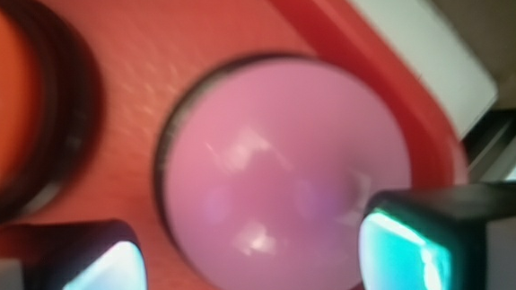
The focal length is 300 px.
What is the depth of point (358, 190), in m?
0.08
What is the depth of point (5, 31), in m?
0.07
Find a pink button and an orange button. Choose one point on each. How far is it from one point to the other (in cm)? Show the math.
Pink button: pixel (279, 156), depth ≈ 8.0 cm
Orange button: pixel (12, 74), depth ≈ 7.5 cm
Offset in the image plane ≈ 7.5 cm
Depth offset = 8.0 − 7.5 = 0.5 cm
Distance = √(offset in the image plane² + depth offset²) = √(7.5² + 0.5²) = 7.5 cm
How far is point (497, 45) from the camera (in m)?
0.12
